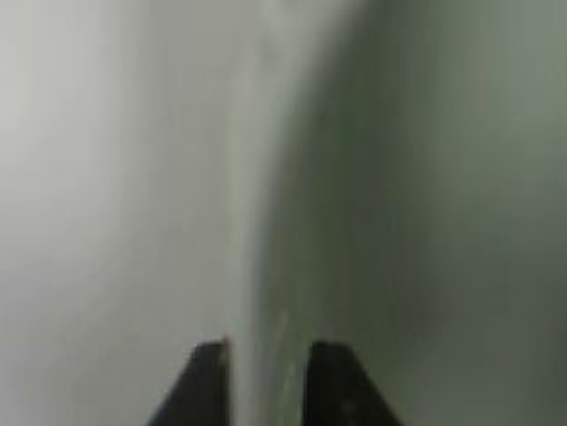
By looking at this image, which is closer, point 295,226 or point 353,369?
point 353,369

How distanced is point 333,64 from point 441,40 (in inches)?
0.71

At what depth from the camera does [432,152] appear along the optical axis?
0.150m

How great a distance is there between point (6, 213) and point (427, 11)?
0.078 metres

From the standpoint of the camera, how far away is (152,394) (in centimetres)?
16.3

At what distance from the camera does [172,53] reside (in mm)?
143

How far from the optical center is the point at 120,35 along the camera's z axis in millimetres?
141

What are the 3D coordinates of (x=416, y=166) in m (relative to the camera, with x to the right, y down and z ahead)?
(0.023, -0.008, 0.151)

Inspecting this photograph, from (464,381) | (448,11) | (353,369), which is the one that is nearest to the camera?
(353,369)

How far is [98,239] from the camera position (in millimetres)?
152

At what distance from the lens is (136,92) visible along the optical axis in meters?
0.145

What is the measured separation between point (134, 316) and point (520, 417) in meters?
0.074

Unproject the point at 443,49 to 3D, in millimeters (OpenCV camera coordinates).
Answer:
(26, -27, 145)

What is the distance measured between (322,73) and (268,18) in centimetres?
1.3

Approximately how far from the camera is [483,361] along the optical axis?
16.4 cm

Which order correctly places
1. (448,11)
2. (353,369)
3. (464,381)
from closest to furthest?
(353,369) → (448,11) → (464,381)

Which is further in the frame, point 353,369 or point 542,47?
point 542,47

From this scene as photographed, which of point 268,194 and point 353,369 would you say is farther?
point 268,194

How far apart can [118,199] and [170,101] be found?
19 mm

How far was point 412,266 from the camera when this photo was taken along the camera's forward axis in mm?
157

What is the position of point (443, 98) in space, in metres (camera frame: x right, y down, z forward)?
(0.027, -0.019, 0.148)

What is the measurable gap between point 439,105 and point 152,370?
0.228 feet

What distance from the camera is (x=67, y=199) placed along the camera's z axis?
0.149 m
